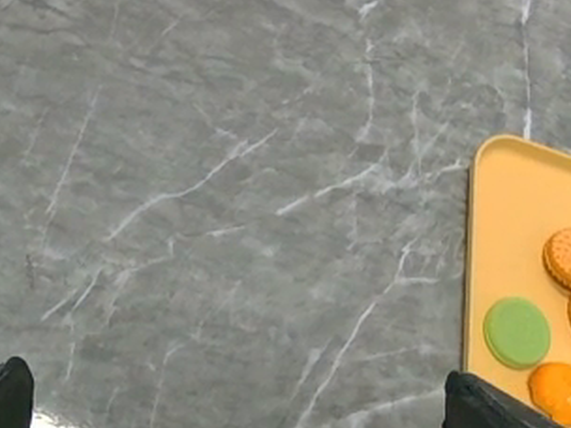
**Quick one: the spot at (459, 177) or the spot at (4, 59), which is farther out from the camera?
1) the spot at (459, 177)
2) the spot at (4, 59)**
1) the spot at (459, 177)

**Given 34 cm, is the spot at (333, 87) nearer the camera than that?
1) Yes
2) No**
2) No

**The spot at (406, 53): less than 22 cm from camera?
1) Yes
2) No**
2) No

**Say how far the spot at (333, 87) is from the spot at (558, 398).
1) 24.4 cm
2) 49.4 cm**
1) 24.4 cm

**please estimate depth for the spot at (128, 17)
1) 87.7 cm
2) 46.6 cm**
2) 46.6 cm

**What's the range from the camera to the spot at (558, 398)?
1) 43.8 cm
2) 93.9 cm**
1) 43.8 cm

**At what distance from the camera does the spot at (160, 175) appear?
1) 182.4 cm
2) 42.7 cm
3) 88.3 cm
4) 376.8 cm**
2) 42.7 cm

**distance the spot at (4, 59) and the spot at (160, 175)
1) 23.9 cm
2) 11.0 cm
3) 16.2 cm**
2) 11.0 cm

